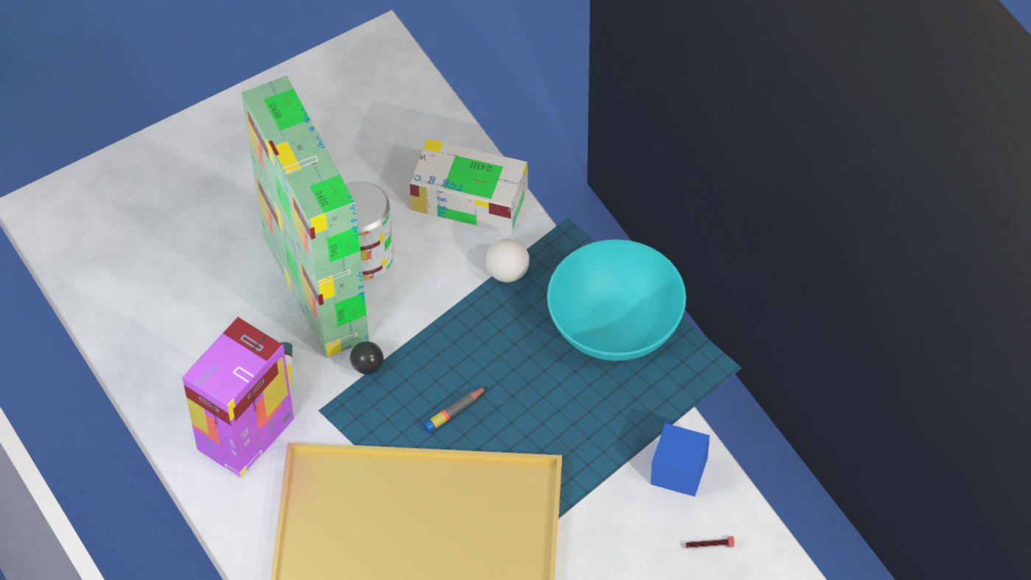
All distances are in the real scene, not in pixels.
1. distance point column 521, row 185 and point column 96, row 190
0.53 m
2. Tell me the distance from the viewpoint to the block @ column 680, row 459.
3.24 m
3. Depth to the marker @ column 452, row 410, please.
3.33 m
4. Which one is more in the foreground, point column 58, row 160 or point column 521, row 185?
point column 521, row 185
